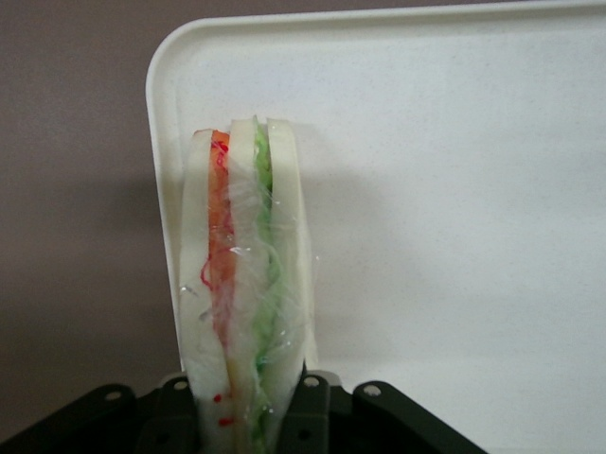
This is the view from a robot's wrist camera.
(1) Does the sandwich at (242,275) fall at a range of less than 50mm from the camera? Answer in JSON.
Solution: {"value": false}
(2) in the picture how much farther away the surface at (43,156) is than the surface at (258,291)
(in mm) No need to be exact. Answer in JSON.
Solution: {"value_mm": 87}
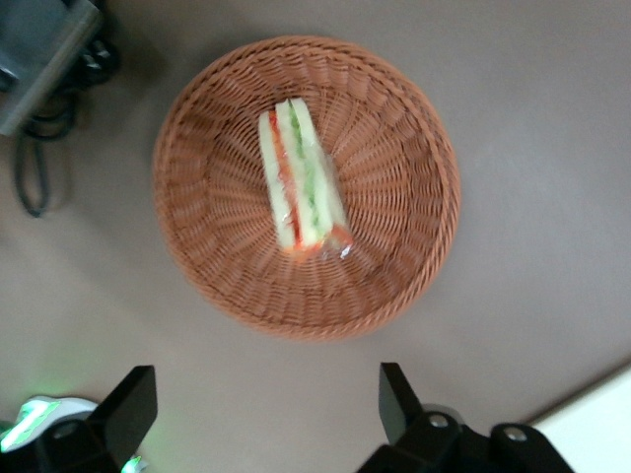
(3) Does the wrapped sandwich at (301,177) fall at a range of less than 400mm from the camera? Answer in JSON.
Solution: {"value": true}
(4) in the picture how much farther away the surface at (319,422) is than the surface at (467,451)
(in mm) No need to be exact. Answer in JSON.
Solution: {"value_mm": 415}
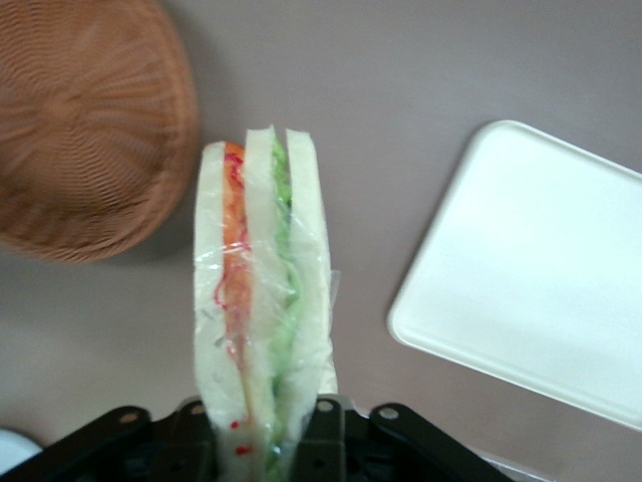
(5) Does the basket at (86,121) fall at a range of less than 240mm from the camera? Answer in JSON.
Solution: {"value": false}
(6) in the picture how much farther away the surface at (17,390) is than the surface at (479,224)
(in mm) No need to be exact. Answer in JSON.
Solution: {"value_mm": 86}
